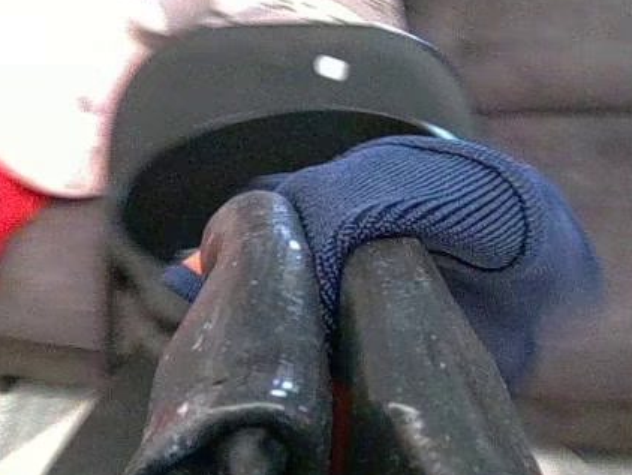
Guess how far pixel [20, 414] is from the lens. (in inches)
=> 47.3 in
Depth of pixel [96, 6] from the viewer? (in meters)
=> 1.008 m
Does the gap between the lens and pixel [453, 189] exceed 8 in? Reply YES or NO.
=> NO
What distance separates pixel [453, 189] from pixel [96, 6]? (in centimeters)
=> 106.9 cm
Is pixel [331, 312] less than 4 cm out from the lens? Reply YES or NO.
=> NO
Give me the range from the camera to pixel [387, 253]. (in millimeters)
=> 70 mm
